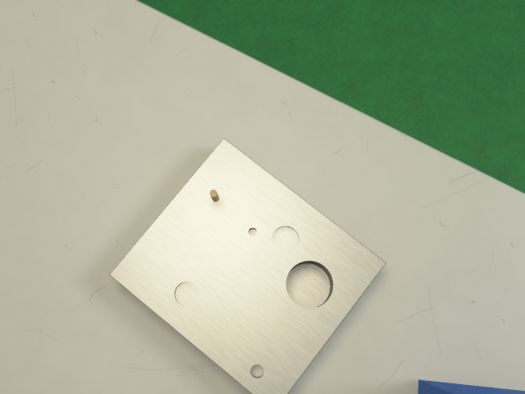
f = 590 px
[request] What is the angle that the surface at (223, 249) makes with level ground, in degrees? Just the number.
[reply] 0
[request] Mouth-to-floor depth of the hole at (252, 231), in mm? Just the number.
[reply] 7
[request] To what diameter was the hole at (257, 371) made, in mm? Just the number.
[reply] 10
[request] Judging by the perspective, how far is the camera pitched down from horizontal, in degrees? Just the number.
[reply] 78
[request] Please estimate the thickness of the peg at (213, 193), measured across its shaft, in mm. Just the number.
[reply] 6
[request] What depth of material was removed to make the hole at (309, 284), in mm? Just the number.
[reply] 24
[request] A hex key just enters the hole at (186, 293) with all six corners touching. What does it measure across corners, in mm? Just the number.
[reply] 18
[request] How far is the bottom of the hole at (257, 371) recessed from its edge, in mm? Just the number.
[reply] 10
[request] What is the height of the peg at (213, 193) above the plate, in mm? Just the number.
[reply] 19
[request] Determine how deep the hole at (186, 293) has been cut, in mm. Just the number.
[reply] 4
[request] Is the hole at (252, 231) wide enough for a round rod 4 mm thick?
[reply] yes
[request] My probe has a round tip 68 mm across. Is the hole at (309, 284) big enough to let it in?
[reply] no
